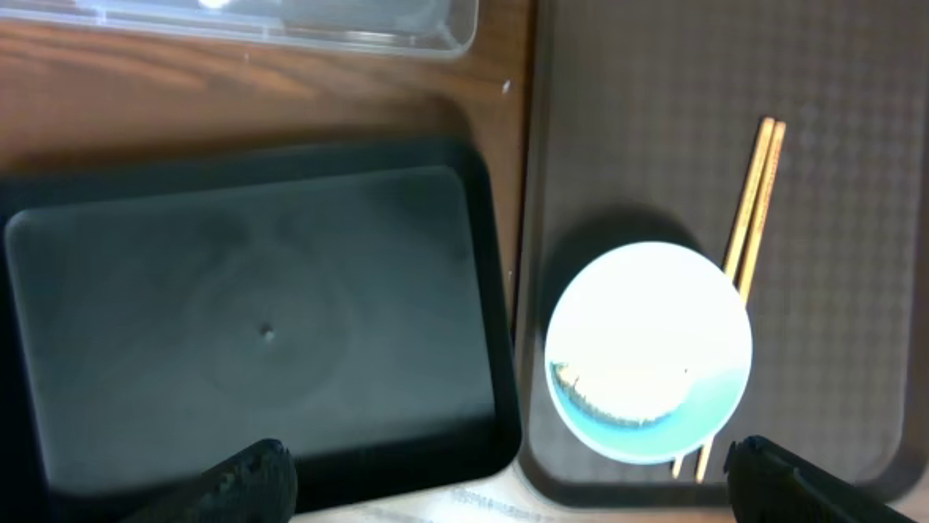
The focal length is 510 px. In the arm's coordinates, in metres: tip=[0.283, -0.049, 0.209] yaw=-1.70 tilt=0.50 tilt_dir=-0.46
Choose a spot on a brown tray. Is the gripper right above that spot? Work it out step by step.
Brown tray: pixel (663, 73)
Spot straight below the gripper: (441, 344)
Error right in the picture ≈ 0.140 m
Error up in the picture ≈ 0.175 m
Picture right, in the arm's axes = (cos(yaw), sin(yaw)) = (cos(-1.70), sin(-1.70)) = (-0.129, -0.992)
Picture up, in the arm's axes = (-sin(yaw), cos(yaw)) = (0.992, -0.129)
Move = error right · picture right + error up · picture up = 0.140 · (-0.129, -0.992) + 0.175 · (0.992, -0.129) = (0.156, -0.161) m
New position = tip + move = (0.283, -0.049) + (0.156, -0.161) = (0.439, -0.210) m
Distance to move = √(0.156² + (-0.161)²) = 0.224 m
Lined up (within 0.02 m)? 0.224 ≥ 0.02, so no
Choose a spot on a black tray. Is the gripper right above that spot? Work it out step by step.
Black tray: pixel (274, 267)
Spot straight below the gripper: (441, 344)
Error right in the picture ≈ -0.097 m
Error up in the picture ≈ 0.045 m
Picture right, in the arm's axes = (cos(yaw), sin(yaw)) = (cos(-1.70), sin(-1.70)) = (-0.129, -0.992)
Picture up, in the arm's axes = (-sin(yaw), cos(yaw)) = (0.992, -0.129)
Move = error right · picture right + error up · picture up = -0.097 · (-0.129, -0.992) + 0.045 · (0.992, -0.129) = (0.057, 0.090) m
New position = tip + move = (0.283, -0.049) + (0.057, 0.090) = (0.340, 0.041) m
Distance to move = √(0.057² + 0.090²) = 0.107 m
Lined up (within 0.02 m)? 0.107 ≥ 0.02, so no
